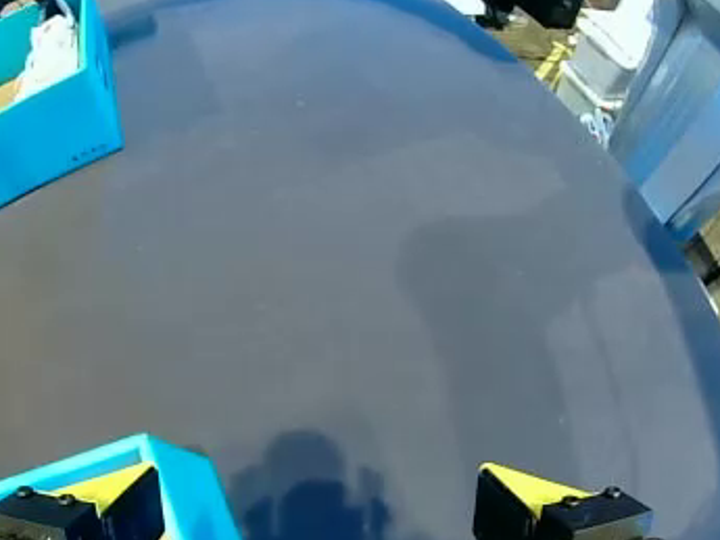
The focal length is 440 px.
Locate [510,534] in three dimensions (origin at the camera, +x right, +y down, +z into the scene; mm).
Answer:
(37, 62, 87)

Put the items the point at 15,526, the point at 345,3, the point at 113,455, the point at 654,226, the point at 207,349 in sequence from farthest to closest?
1. the point at 345,3
2. the point at 654,226
3. the point at 207,349
4. the point at 113,455
5. the point at 15,526

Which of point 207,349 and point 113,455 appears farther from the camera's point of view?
point 207,349

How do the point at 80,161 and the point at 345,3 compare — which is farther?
the point at 345,3

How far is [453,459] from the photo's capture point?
360 mm

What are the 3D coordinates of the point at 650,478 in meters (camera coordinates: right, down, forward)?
(0.316, 0.211, 0.356)

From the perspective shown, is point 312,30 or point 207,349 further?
point 312,30

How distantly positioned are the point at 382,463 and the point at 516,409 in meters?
0.138

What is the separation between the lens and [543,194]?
52.0 centimetres

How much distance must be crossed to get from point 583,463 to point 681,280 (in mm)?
302

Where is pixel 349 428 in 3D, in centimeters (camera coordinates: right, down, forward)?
(-0.8, 13.8, 36.7)

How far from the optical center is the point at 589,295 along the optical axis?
45.5cm

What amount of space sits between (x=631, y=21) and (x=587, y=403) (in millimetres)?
1891

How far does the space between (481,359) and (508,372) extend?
30 millimetres

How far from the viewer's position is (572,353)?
1.376ft

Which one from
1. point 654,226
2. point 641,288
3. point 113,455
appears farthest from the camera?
point 654,226

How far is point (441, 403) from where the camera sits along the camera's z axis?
15.14 inches

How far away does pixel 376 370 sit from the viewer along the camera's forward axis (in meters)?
0.396

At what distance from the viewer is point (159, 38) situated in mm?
646

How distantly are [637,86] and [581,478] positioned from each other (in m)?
0.850

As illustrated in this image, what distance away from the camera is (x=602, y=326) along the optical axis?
0.438 metres

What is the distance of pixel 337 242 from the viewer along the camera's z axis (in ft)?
1.503

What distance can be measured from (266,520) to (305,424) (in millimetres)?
92
